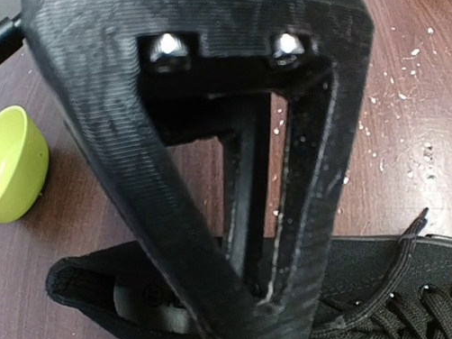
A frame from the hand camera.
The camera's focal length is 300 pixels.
Q1. Which way does the green bowl at column 1, row 149 travel if it's shoved inward, toward the photo's middle, right or left?
A1. right

Q2. To put the black shoe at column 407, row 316 at the image centre by turning the camera, should the camera turn left or right?
A2. right

Q3. If someone blew on the green bowl at column 1, row 149 from the side facing the middle of the photo, which way would it drift in the image, right or left?
A3. left

